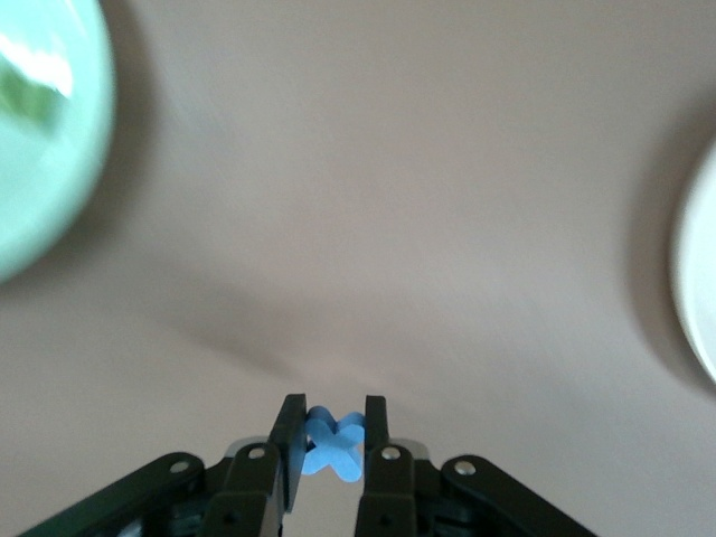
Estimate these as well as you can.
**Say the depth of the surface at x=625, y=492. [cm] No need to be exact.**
About 26 centimetres.

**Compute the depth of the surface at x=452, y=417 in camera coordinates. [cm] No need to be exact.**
About 24 centimetres.

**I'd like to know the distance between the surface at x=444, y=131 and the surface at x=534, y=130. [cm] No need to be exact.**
About 5 centimetres.

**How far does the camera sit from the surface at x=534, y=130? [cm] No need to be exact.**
About 23 centimetres.

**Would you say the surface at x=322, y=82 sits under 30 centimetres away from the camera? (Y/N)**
Y.

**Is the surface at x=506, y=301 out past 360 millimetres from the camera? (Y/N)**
N.

